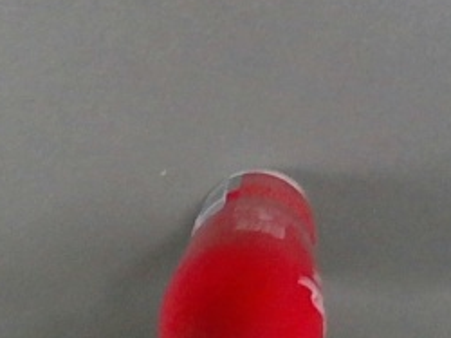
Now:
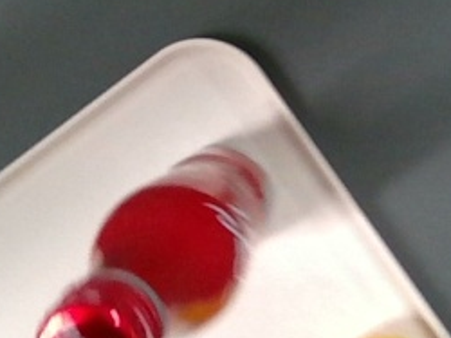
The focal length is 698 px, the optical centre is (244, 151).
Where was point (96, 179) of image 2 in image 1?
out of view
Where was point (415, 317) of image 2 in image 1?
out of view
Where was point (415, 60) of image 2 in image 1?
out of view
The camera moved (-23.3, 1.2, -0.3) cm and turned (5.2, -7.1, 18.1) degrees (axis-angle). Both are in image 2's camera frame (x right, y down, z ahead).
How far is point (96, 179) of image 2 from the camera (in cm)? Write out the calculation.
In image 1: out of view, so can't triangulate
Depth ~ 33.8 cm
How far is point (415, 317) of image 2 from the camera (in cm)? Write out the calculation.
In image 1: out of view, so can't triangulate
Depth ~ 33.0 cm
